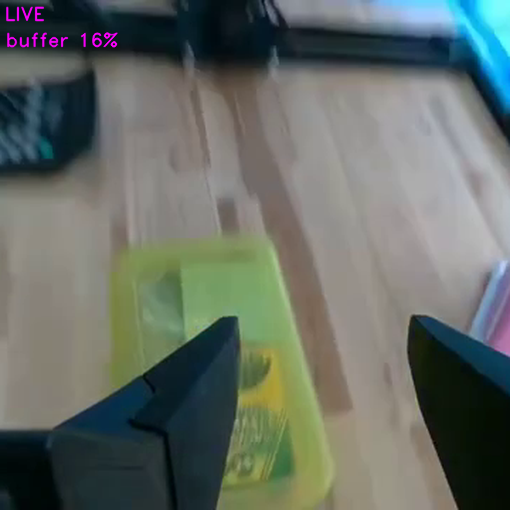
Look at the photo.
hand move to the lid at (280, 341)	left 0.018 meters, down 0.154 meters, forward 0.255 meters
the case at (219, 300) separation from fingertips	0.300 meters
